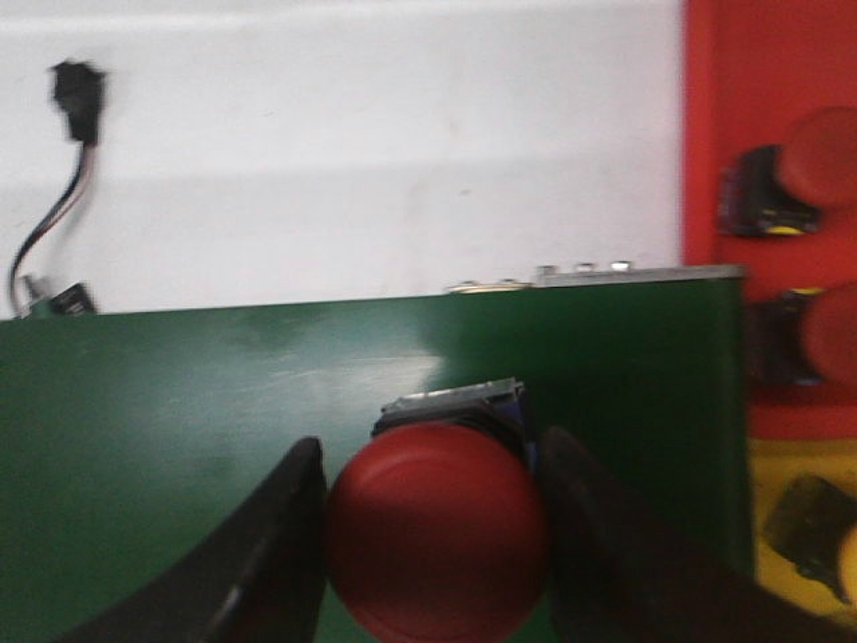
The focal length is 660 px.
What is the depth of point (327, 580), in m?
0.104
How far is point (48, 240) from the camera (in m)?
0.341
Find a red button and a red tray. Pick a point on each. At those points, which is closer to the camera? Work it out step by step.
Red button: at (437, 529), depth ≈ 9.7 cm
Red tray: at (763, 79), depth ≈ 31.5 cm
Depths: 9.7 < 31.5
Closer to the camera: red button
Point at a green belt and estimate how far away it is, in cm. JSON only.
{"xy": [202, 401], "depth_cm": 25.5}
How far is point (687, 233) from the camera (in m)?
0.282
